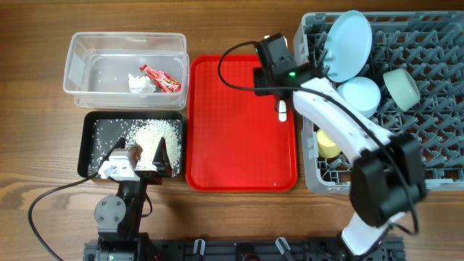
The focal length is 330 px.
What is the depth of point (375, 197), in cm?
45.6
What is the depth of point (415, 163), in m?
0.460
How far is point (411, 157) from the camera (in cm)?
45.5
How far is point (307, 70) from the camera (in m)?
0.602
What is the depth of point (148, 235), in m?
0.722
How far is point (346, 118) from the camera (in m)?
0.508
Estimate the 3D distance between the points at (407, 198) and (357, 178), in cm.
8.3
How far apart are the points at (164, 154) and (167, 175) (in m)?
0.047
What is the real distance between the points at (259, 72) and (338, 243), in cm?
41.9
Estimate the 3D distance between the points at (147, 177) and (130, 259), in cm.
16.0
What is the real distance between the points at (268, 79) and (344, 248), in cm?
39.6
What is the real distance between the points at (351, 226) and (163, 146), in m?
0.419
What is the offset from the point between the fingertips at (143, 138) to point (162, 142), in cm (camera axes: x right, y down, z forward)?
4.8, 0.7, -2.6
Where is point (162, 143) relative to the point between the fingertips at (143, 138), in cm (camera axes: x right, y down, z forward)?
4.9, 1.0, -2.8
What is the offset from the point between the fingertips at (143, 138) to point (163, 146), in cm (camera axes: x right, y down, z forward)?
5.1, 1.7, -2.3
